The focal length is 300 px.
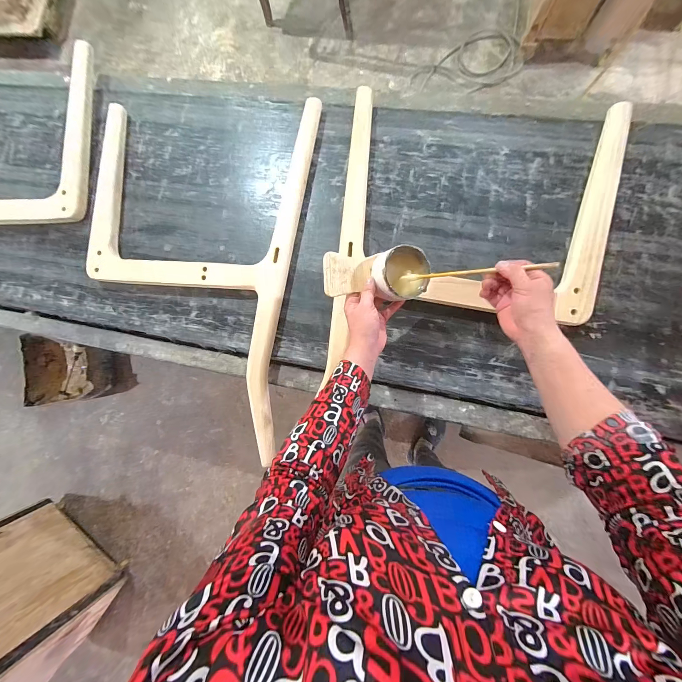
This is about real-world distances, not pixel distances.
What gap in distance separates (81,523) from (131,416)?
0.521m

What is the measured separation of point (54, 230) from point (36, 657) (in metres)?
1.401

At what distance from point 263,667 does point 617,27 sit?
199.9 centimetres

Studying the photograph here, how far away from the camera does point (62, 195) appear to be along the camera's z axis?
2.341 ft

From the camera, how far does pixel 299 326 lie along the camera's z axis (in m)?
0.640

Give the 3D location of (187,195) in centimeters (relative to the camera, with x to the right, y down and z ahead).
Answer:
(-36.5, -34.5, 70.5)

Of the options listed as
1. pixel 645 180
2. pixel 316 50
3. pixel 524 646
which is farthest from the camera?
pixel 316 50

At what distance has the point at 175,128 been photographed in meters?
0.721

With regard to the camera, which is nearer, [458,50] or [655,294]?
[655,294]

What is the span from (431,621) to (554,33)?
71.70 inches

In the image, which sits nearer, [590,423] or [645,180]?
[590,423]

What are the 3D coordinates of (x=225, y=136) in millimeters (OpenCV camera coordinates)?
(-274, -485, 703)

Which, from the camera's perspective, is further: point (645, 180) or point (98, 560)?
point (98, 560)

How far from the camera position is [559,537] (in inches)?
42.34

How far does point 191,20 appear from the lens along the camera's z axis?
1.535 meters

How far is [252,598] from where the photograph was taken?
20.4 centimetres

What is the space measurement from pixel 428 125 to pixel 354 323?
0.488 m

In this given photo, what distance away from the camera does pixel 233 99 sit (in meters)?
0.704

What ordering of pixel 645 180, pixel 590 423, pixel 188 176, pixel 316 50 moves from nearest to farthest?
pixel 590 423
pixel 645 180
pixel 188 176
pixel 316 50

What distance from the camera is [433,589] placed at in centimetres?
19.8

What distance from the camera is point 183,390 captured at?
4.693ft

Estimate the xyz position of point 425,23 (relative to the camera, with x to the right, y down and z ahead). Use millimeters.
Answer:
(390, -1463, 1366)

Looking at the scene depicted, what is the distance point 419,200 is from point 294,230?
10.73 inches
